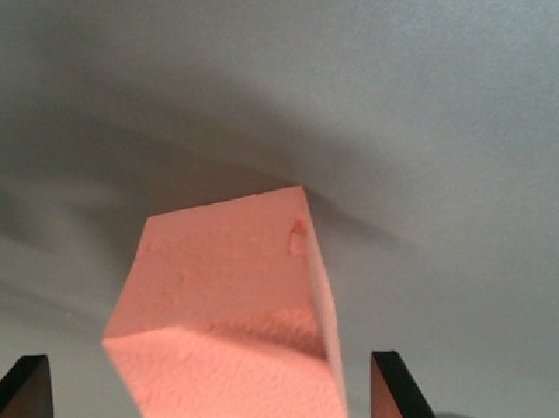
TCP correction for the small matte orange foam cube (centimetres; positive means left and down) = (-0.4, -1.6)
